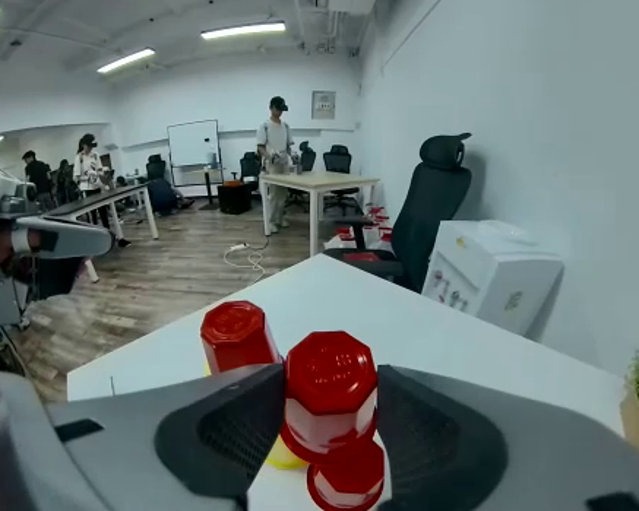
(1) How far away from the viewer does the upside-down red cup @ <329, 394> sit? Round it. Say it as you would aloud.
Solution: nine centimetres
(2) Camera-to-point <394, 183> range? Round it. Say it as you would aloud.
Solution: two hundred five centimetres
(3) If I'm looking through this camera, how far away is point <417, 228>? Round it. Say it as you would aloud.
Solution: one hundred centimetres
